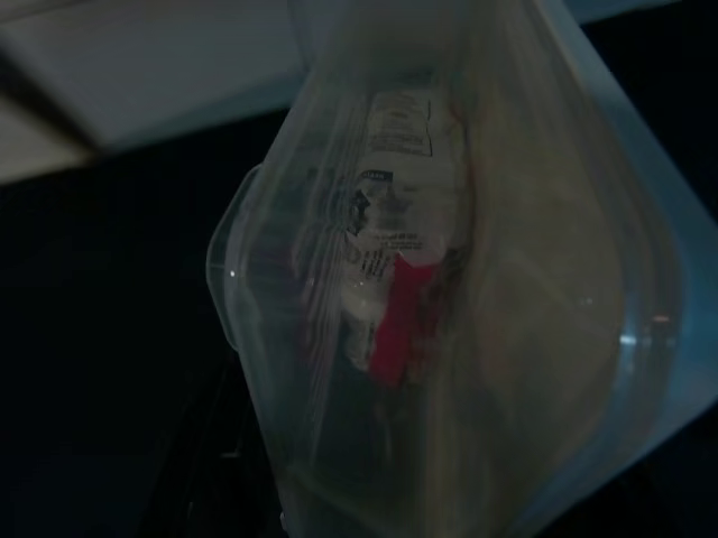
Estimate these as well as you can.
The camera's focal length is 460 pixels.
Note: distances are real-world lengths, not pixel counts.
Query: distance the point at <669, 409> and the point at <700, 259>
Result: roughly 1.9 inches
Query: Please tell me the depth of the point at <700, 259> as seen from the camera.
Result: I'd estimate 4.4 inches.
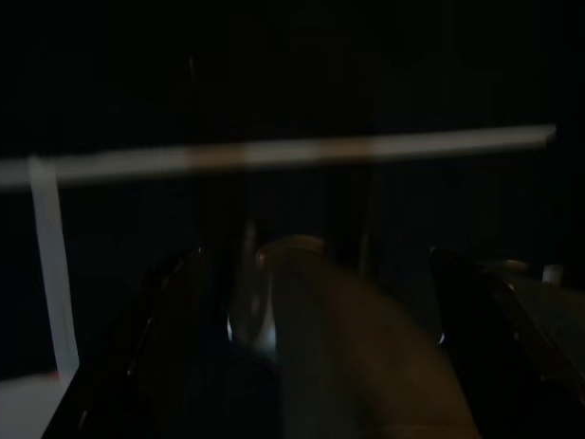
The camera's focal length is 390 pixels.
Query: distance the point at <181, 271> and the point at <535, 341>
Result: roughly 2.9 inches
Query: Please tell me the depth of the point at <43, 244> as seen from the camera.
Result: I'd estimate 23.1 inches.
